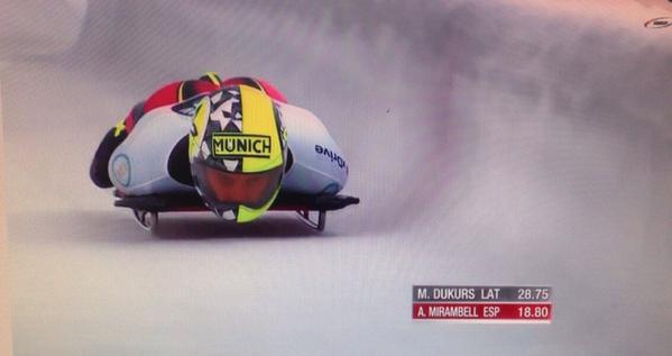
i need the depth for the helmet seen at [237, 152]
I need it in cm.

That's 176.2 centimeters.

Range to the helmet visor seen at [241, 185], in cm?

It's roughly 177.7 centimeters from the lens.

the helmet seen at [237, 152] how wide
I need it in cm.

Maybe 21.7 centimeters.

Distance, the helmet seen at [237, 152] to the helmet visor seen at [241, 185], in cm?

That's roughly 7.6 centimeters.

